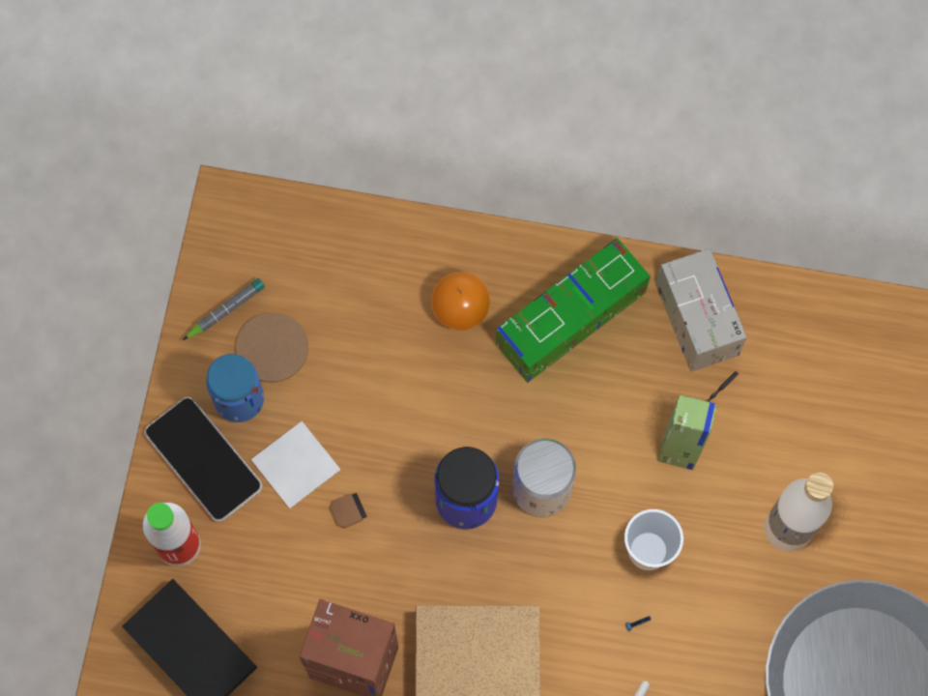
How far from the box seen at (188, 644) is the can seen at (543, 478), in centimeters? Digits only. 47
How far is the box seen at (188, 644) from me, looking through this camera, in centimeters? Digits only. 247
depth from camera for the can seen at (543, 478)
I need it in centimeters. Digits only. 244
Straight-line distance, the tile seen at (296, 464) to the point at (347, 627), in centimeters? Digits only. 30
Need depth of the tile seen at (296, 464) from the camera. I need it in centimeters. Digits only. 256
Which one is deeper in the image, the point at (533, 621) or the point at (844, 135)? point at (844, 135)
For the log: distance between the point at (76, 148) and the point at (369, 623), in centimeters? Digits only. 144
